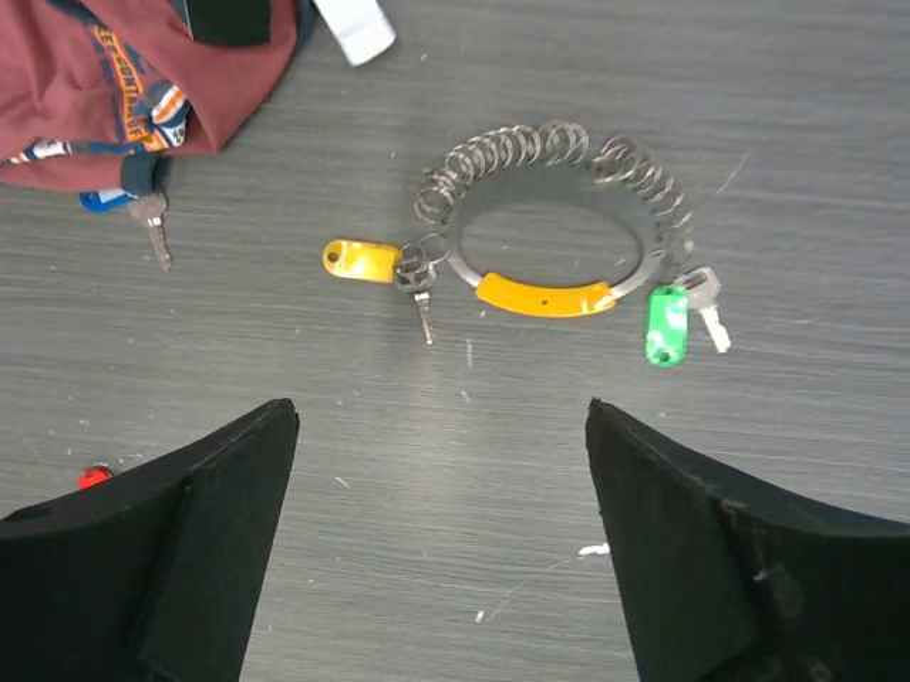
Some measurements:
Q1. Would the left-right distance between the yellow tag at (349, 259) and the green-tagged key at (668, 304) start shrinking if the yellow tag at (349, 259) rolled toward the left of the picture?
[1] no [2] yes
A1. [1] no

Q2. If the camera photo were rotated 180 degrees, which side of the yellow tag at (349, 259) would the green-tagged key at (668, 304) appear on: right or left?
[1] left [2] right
A2. [1] left

